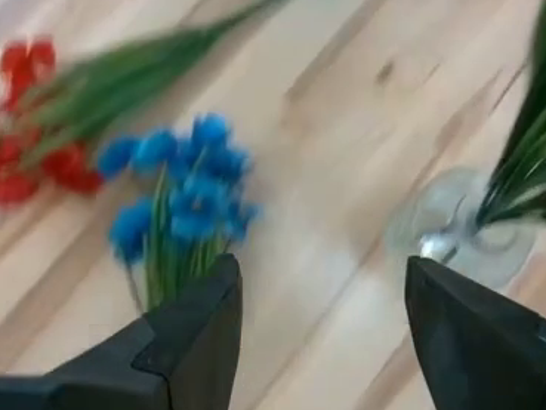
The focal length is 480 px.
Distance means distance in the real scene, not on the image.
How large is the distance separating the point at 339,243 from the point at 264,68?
0.14 meters

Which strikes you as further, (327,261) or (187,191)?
(327,261)

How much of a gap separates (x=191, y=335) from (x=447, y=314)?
0.04 m

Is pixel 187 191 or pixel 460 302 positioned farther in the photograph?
pixel 187 191

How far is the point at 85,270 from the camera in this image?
0.33 meters

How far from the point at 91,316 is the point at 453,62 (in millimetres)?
324

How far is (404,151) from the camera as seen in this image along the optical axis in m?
0.36

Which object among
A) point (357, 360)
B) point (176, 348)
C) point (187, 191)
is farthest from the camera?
point (357, 360)

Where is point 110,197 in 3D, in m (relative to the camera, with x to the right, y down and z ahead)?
(-0.112, -0.005, 0.331)

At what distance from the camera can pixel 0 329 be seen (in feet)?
1.04

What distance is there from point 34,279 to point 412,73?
1.011 feet

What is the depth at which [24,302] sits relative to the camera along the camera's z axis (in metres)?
0.32

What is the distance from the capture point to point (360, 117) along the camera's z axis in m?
0.36

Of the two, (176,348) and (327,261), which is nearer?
(176,348)

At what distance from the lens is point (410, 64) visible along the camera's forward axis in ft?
1.20

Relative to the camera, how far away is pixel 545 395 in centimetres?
5.9

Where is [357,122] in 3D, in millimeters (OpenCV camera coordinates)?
(63, -62, 355)

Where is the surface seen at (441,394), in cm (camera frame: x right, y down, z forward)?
(3.1, 3.5, 8.8)

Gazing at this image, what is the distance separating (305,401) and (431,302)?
0.26 m

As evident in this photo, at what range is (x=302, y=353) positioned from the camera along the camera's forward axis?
0.33 m

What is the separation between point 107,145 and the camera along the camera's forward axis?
13.11 inches

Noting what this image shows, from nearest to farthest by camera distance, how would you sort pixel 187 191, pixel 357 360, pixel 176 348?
pixel 176 348
pixel 187 191
pixel 357 360

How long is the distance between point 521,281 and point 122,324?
28.7 centimetres
